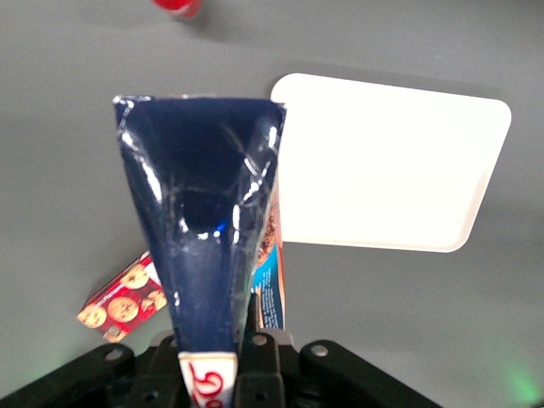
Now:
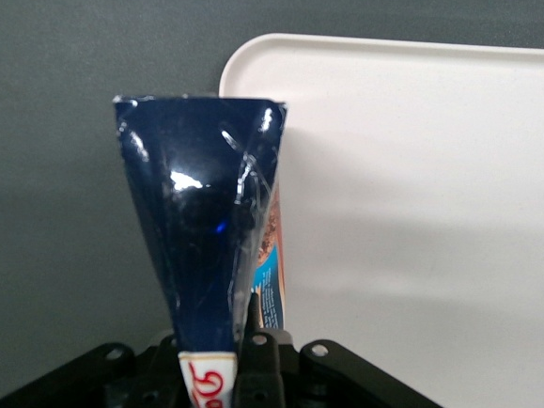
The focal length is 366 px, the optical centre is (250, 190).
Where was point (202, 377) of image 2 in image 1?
moved
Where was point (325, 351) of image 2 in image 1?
on the gripper
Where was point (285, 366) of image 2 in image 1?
on the gripper
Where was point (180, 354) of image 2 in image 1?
on the gripper
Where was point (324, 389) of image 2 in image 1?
on the gripper
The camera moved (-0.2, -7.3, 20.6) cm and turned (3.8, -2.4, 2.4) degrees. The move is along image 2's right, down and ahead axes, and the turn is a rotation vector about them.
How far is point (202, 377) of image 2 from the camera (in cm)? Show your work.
In image 1: it moved, so can't triangulate
Depth ≈ 8.6 cm
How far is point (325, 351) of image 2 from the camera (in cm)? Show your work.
In image 1: it moves with the camera, so can't triangulate
Depth ≈ 10.6 cm
